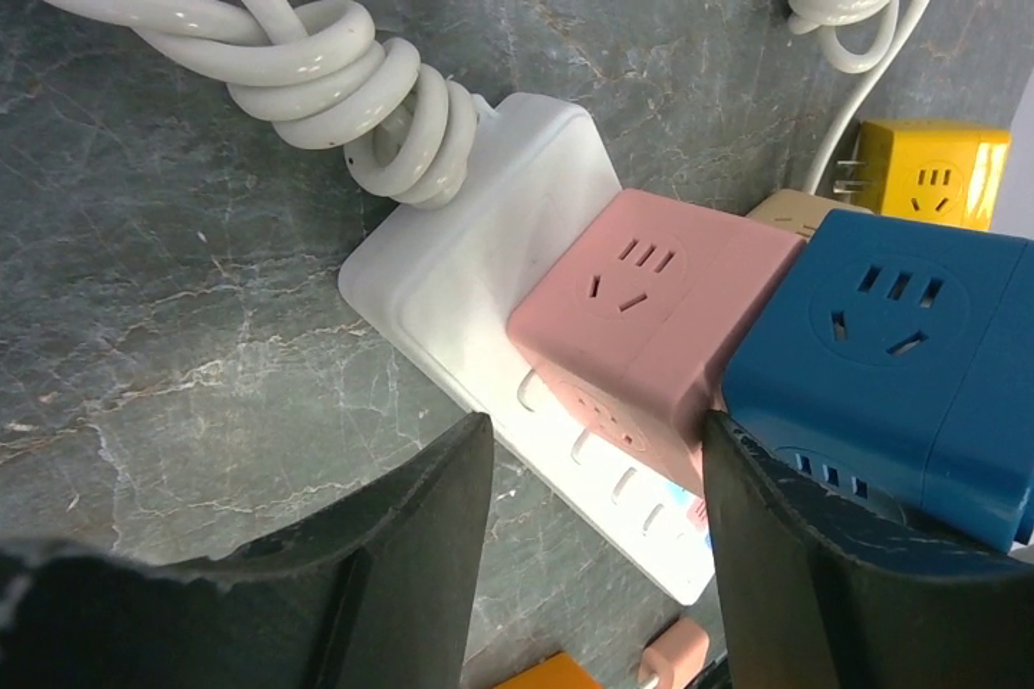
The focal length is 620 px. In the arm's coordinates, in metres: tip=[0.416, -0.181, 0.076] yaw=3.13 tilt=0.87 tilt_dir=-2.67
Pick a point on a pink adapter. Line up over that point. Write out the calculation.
Pink adapter: at (628, 326)
Spot straight below the gripper: (500, 370)
Offset right in the picture ≈ 0.015 m
Offset up in the picture ≈ 0.020 m
Picture right, in the arm's axes = (cos(yaw), sin(yaw)) = (cos(3.13), sin(3.13)) = (-1.000, 0.012)
Picture up, in the arm's axes = (-sin(yaw), cos(yaw)) = (-0.012, -1.000)
Move = offset right × picture right + offset up × picture up = 0.015 × (-1.000, 0.012) + 0.020 × (-0.012, -1.000) = (-0.015, -0.020) m
Goal = tip + move = (0.416, -0.181) + (-0.015, -0.020) = (0.401, -0.201) m
Distance to move = √((-0.015)² + (-0.020)²) = 0.025 m
Lined up already (within 0.02 m)? 0.025 ≥ 0.02, so no
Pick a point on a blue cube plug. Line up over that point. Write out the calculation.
Blue cube plug: at (902, 366)
Spot straight below the gripper: (500, 370)
Offset right in the picture ≈ 0.031 m
Offset up in the picture ≈ 0.026 m
Picture right, in the arm's axes = (cos(yaw), sin(yaw)) = (cos(3.13), sin(3.13)) = (-1.000, 0.012)
Picture up, in the arm's axes = (-sin(yaw), cos(yaw)) = (-0.012, -1.000)
Move = offset right × picture right + offset up × picture up = 0.031 × (-1.000, 0.012) + 0.026 × (-0.012, -1.000) = (-0.031, -0.026) m
Goal = tip + move = (0.416, -0.181) + (-0.031, -0.026) = (0.385, -0.207) m
Distance to move = √((-0.031)² + (-0.026)²) = 0.040 m
Lined up already (within 0.02 m)? 0.040 ≥ 0.02, so no
